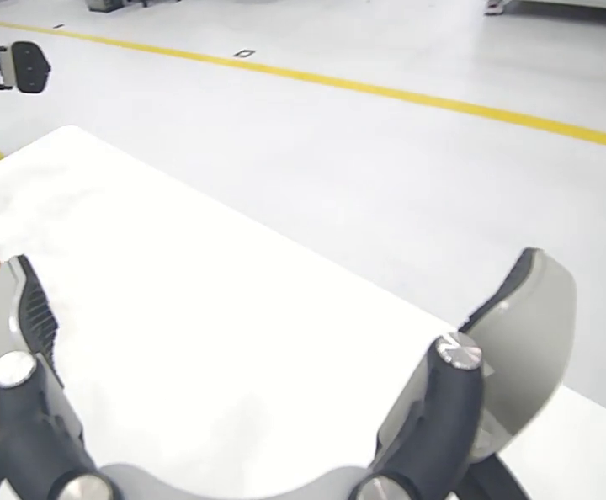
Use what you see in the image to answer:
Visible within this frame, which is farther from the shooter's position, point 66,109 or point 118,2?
point 118,2

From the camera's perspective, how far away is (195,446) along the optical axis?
311 millimetres

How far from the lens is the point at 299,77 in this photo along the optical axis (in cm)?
221.4

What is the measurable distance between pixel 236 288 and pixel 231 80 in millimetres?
2122

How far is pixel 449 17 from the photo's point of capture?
2.715 metres

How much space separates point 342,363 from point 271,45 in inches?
104.74

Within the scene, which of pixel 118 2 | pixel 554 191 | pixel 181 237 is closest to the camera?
pixel 181 237

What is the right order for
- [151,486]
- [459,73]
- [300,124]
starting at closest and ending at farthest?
1. [151,486]
2. [300,124]
3. [459,73]

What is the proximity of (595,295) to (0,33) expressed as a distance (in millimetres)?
4252

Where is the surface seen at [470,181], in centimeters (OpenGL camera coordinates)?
(58.5, 24.5, -147.8)

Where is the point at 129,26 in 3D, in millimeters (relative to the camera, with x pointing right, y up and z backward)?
(-1482, 1904, -3154)

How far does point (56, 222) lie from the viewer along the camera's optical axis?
506mm

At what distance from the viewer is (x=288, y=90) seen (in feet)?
6.954

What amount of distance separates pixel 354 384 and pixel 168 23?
3.605m

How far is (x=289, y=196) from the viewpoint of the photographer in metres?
1.490

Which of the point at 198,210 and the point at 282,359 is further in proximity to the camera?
the point at 198,210

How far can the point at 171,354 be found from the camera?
0.367m

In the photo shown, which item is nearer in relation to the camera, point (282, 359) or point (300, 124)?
point (282, 359)

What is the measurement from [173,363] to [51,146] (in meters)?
0.511

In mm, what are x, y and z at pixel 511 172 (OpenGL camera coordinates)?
(734, 275, -1490)

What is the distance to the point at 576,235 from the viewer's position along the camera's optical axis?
1.258m

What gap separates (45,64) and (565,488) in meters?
0.626

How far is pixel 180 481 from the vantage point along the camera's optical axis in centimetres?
29.5
